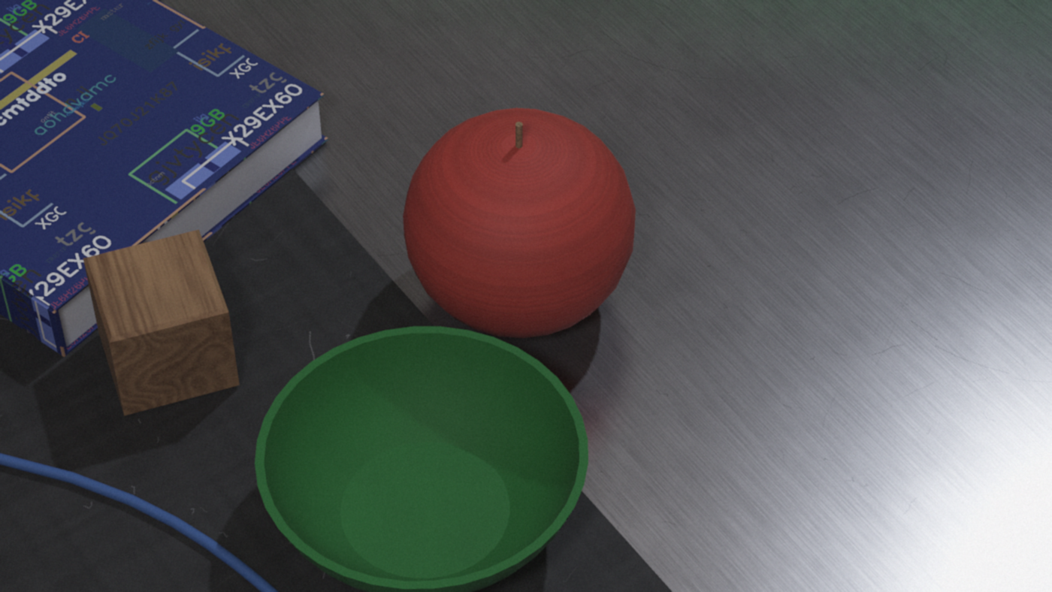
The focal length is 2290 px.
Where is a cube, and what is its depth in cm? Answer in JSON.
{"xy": [162, 321], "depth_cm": 78.3}
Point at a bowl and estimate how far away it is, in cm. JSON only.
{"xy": [421, 460], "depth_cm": 79.1}
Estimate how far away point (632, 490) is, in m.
0.789
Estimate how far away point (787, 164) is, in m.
0.896
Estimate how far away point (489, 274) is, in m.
0.786
